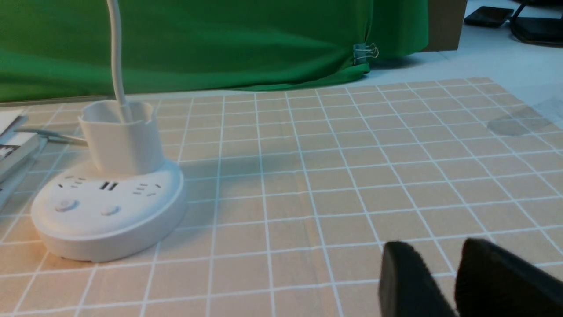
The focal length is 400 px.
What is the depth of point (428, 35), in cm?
74.3
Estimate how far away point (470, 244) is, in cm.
11.6
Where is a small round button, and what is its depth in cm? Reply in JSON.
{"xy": [67, 204], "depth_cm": 34.9}
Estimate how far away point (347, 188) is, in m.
0.42
